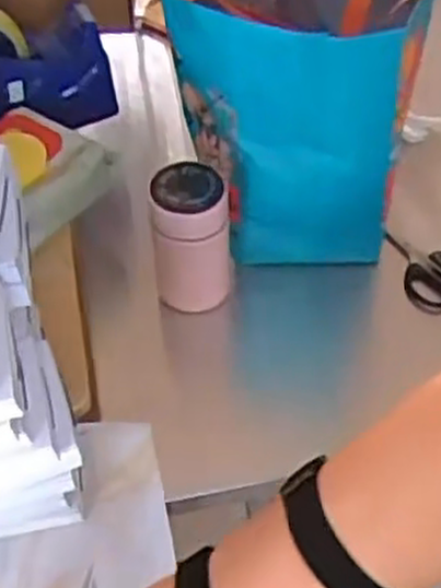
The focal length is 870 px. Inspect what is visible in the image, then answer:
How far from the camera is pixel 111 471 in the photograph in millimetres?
612

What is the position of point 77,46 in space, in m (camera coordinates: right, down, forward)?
(-0.133, -0.230, 0.824)

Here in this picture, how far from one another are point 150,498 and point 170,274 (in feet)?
0.91

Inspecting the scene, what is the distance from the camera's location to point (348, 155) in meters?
0.72

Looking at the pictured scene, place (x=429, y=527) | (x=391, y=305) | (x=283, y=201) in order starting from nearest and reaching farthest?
(x=429, y=527) < (x=283, y=201) < (x=391, y=305)

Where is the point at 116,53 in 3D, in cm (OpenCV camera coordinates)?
(-12.1, -28.0, 103.0)

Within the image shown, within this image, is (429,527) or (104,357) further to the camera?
(104,357)

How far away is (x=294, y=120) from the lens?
69.7 centimetres

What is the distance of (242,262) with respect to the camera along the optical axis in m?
0.81

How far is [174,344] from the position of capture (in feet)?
2.68

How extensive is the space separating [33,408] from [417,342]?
0.46 m

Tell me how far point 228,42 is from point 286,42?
47 millimetres

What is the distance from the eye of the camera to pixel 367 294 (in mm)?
833

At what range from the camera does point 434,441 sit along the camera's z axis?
35.5 centimetres

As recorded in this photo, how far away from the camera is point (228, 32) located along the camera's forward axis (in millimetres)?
648

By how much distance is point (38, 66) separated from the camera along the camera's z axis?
81.5cm

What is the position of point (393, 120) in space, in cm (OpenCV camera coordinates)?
(13.7, -13.7, 69.5)

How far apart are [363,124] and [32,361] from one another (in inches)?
12.98

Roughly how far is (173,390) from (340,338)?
172 millimetres

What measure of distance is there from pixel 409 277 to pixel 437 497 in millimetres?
462

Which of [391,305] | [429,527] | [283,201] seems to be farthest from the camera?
[391,305]
